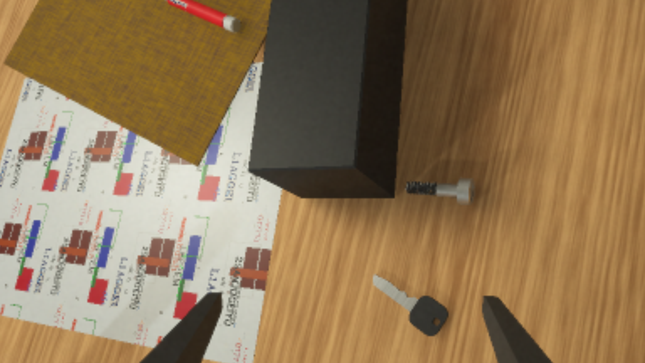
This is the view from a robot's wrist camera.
tip-to-pen offset: Left: 4.9 inches; up: 2.4 inches; forward: 12.3 inches
hand lateral shift for the key: Right: 1.2 inches
the bolt left/right from fingers: Right: 1.9 inches
lateral correction for the sheet of paper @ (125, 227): Left
